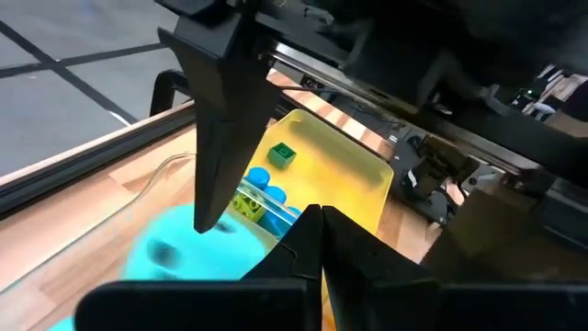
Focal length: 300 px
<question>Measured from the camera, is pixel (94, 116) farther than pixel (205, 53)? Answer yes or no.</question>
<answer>Yes</answer>
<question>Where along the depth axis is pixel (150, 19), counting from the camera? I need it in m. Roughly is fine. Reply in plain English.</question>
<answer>The z-distance from the camera to pixel (150, 19) is 2.57 meters.</answer>
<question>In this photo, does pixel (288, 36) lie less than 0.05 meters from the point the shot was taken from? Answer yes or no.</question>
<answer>No</answer>
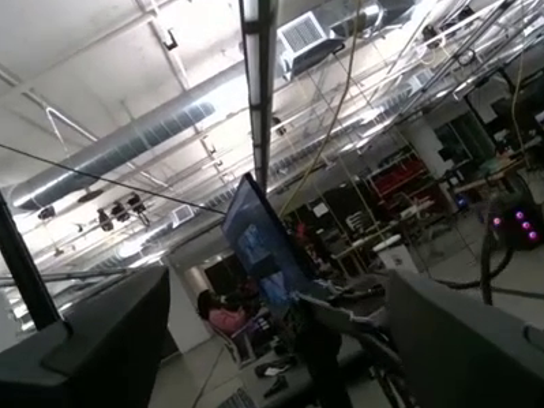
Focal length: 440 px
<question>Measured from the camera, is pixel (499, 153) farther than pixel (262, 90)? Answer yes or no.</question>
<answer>Yes</answer>
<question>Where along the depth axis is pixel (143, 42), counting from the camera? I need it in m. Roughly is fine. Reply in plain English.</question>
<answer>The z-distance from the camera to pixel (143, 42) is 3.15 meters.</answer>
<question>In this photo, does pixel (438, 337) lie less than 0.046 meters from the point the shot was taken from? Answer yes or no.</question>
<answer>No</answer>
